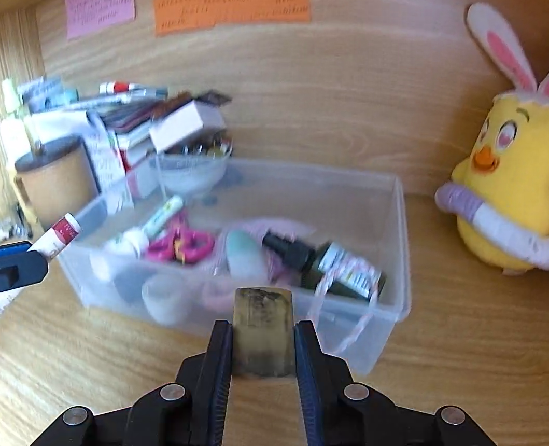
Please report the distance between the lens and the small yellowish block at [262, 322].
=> About 113 millimetres
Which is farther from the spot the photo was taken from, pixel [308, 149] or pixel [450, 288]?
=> Pixel [308, 149]
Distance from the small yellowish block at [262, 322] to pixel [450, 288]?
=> About 221 millimetres
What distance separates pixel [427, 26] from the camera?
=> About 281 millimetres
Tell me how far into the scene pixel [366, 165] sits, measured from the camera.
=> About 397 millimetres
